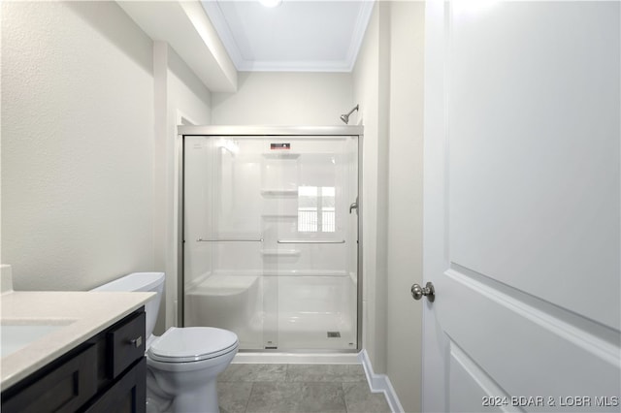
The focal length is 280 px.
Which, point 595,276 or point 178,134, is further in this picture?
point 178,134

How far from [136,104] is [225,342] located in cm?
154

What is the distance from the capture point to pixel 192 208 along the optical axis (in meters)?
2.26

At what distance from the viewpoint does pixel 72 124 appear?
50.3 inches

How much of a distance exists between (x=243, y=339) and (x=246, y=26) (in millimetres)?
2531

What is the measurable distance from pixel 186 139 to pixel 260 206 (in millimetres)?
799

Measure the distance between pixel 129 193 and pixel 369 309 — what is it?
1742 mm

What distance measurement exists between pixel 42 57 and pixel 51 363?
120cm

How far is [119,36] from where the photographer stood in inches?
62.8

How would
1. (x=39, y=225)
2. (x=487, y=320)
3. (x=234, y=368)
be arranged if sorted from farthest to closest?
(x=234, y=368), (x=39, y=225), (x=487, y=320)

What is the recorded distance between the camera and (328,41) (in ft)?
8.09

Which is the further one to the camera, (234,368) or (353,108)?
(353,108)

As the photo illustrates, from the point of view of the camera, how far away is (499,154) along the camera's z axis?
578mm

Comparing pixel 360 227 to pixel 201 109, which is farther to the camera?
pixel 201 109

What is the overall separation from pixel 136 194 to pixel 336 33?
1996 mm

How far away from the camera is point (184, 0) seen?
165 centimetres

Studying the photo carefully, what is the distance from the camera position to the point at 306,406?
1647mm

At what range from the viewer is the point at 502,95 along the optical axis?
1.86 ft

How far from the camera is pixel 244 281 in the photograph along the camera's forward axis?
2268 millimetres

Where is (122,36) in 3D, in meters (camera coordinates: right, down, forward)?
(-1.09, -0.99, 1.62)

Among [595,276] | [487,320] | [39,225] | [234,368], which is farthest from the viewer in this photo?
[234,368]

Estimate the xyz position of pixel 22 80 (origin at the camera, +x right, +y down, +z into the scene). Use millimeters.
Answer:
(-1093, -477, 1060)

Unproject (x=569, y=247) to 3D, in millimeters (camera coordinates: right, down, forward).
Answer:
(398, 63, 429)
